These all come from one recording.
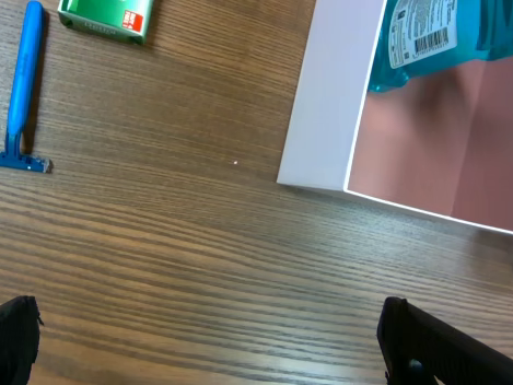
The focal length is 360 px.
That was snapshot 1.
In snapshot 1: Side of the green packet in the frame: left.
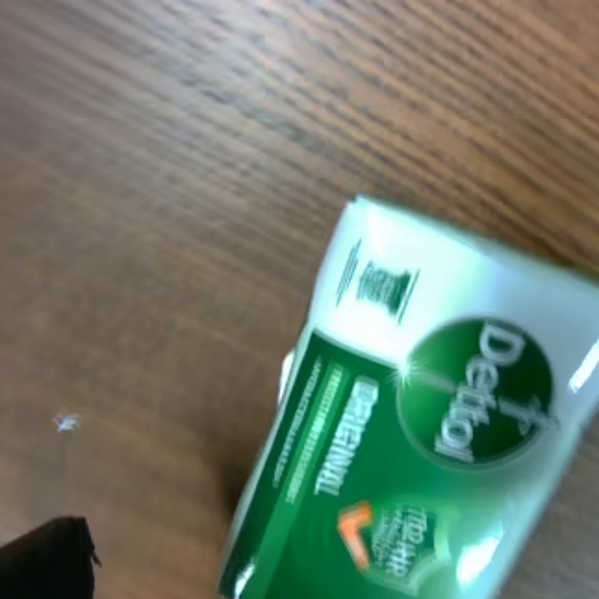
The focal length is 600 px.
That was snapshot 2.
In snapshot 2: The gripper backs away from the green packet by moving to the left.
